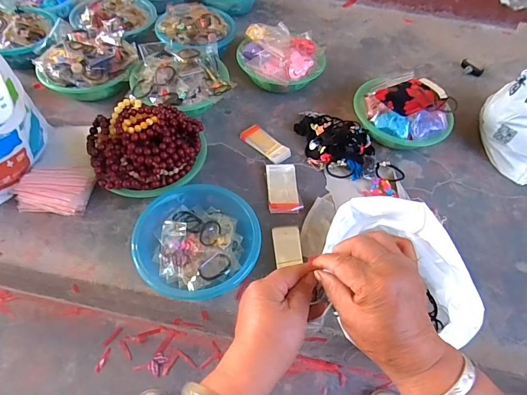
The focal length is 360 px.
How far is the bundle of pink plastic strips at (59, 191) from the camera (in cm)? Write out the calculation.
Endpoints: (13, 189), (93, 189)
Real size ~ 16.3 cm
Apparent size = 93 - 13 = 80 px
Depth = focal length * real size / apparent size = 360 * 16.3 / 80 = 73.3 cm
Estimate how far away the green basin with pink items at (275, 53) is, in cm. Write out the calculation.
Endpoints: (236, 58), (326, 58)
Real size ~ 25.4 cm
Apparent size = 326 - 236 = 90 px
Depth = focal length * real size / apparent size = 360 * 25.4 / 90 = 101.6 cm
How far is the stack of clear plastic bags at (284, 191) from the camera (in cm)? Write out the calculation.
Endpoints: (284, 164), (284, 213)
Real size ~ 10.9 cm
Apparent size = 213 - 164 = 49 px
Depth = focal length * real size / apparent size = 360 * 10.9 / 49 = 80.1 cm
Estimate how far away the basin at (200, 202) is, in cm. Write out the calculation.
Endpoints: (130, 242), (261, 242)
Real size ~ 25.0 cm
Apparent size = 261 - 130 = 131 px
Depth = focal length * real size / apparent size = 360 * 25.0 / 131 = 68.7 cm
